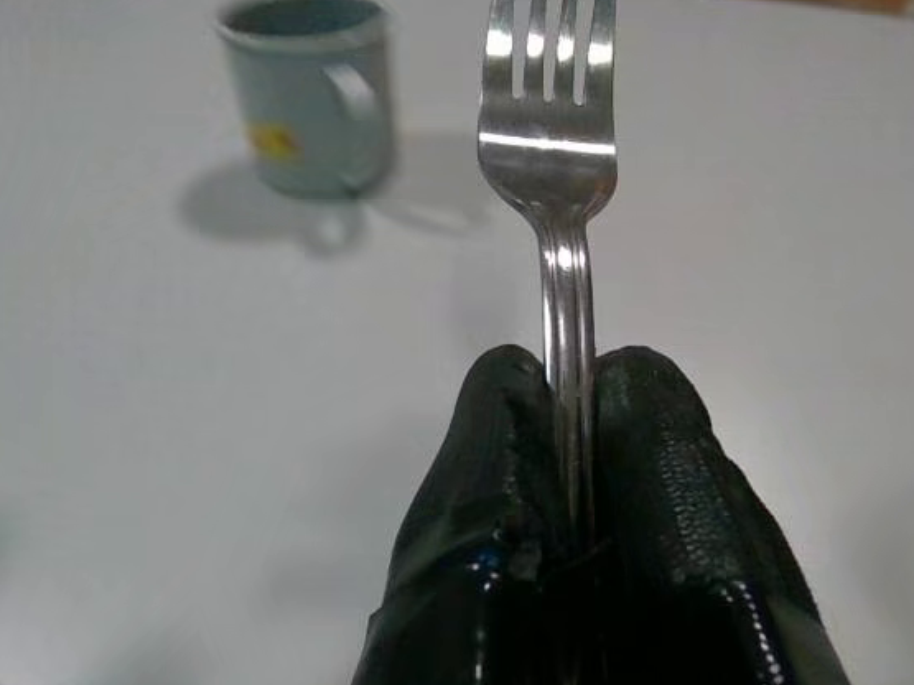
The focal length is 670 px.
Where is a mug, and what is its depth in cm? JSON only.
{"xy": [305, 50], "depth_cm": 27.6}
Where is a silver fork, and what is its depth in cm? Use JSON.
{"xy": [545, 142], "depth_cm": 12.2}
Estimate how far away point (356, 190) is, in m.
0.323
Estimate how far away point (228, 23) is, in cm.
29.2
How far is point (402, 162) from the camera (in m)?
0.346
